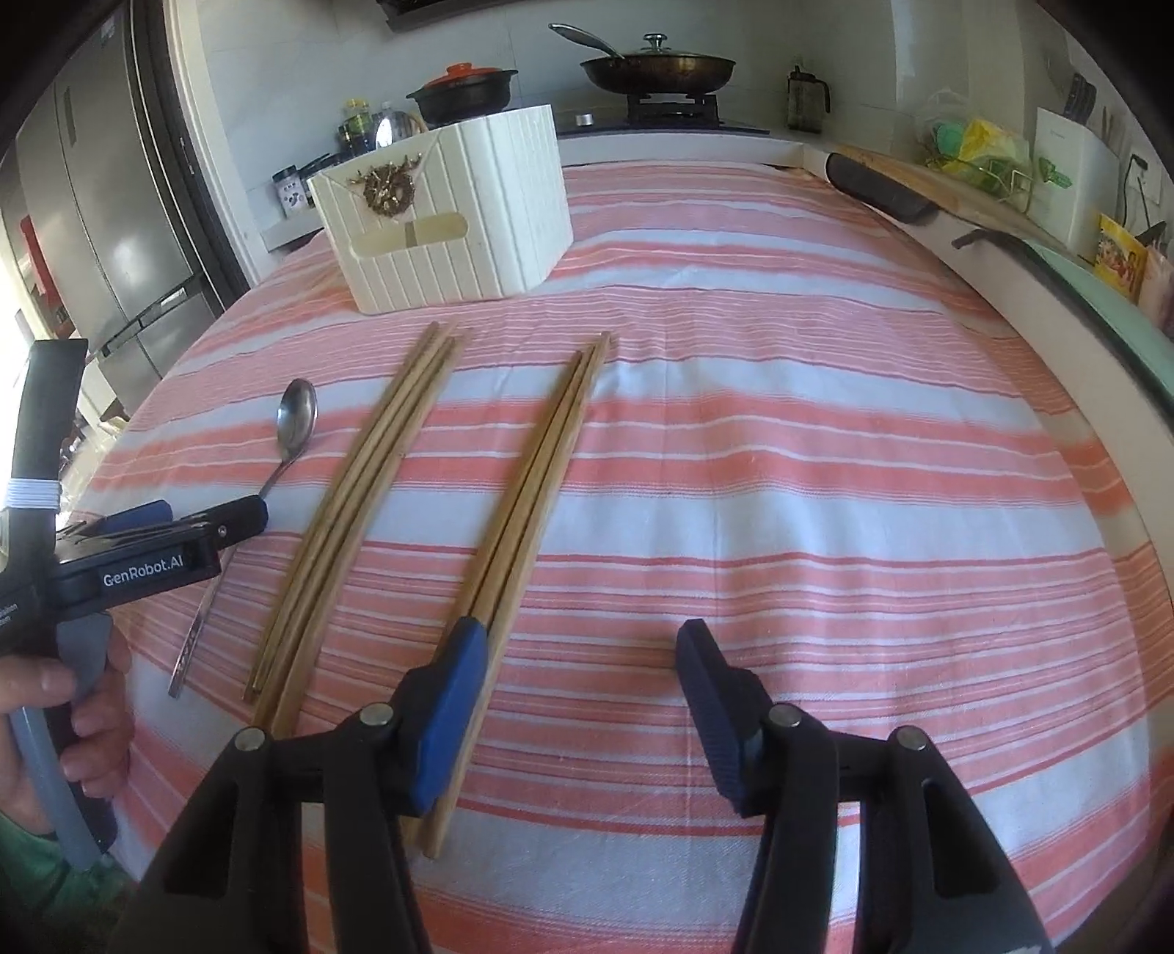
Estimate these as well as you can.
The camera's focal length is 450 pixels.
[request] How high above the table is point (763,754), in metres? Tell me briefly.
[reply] It's 0.040 metres up.
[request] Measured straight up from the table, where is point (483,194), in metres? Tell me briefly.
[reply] Its height is 0.073 metres.
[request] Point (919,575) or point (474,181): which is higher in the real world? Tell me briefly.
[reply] Point (474,181) is higher.
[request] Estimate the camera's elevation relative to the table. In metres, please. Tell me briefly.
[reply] The camera is at 0.125 metres.
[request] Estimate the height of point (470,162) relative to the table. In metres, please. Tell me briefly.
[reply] It's 0.095 metres up.
